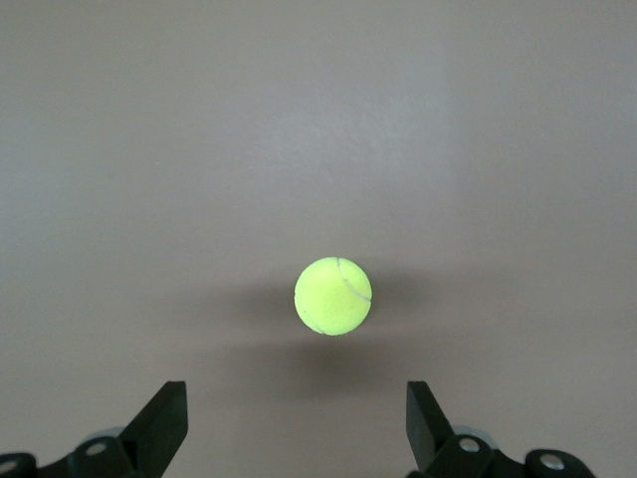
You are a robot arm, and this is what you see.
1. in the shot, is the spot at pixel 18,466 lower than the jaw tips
yes
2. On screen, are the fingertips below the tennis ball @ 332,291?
yes
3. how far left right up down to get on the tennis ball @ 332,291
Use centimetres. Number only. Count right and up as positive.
2.0, 0.7
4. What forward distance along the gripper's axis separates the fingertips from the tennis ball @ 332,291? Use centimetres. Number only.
16.4
